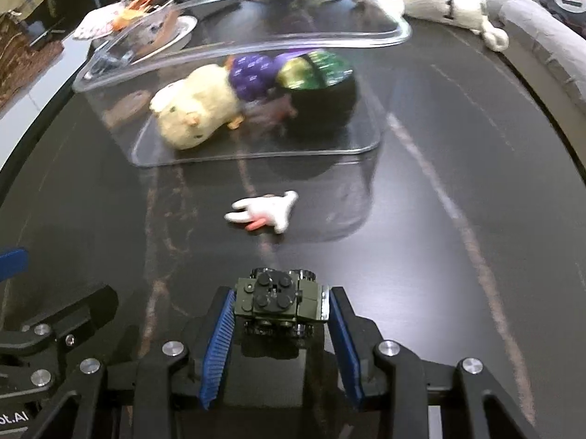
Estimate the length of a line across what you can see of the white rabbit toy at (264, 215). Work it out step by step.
Physical size ≈ 4.2 cm
Opposite edges: (227, 222), (291, 211)
Size in the image = √((291 - 227)² + (222 - 211)²) = 65 px
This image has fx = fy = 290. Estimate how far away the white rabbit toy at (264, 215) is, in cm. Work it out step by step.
Depth = focal length · physical size / size in the image = 290 · 4.2 / 65 = 18.7 cm
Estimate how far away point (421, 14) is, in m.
0.355
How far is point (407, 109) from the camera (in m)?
0.231
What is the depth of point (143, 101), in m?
0.170
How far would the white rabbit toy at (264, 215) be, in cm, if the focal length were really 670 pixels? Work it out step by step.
Depth = focal length · physical size / size in the image = 670 · 4.2 / 65 = 43.3 cm
